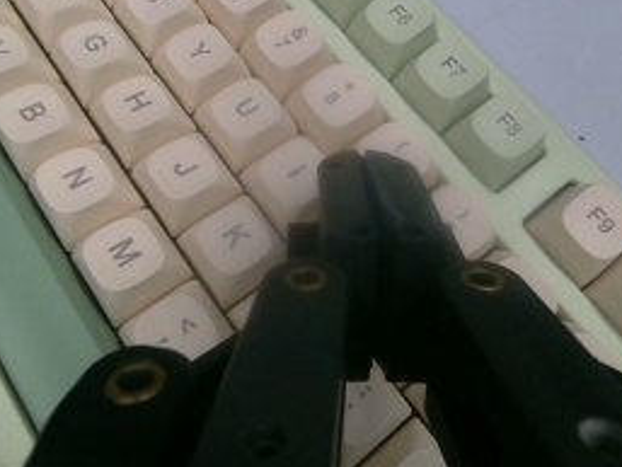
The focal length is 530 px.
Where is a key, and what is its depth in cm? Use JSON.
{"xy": [129, 260], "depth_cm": 10.0}
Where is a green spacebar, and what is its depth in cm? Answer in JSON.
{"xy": [49, 335], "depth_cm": 9.3}
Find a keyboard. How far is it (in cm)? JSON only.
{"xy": [102, 59], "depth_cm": 11.8}
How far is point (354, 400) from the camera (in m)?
0.086
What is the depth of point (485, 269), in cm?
7.2
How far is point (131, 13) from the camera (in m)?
0.126
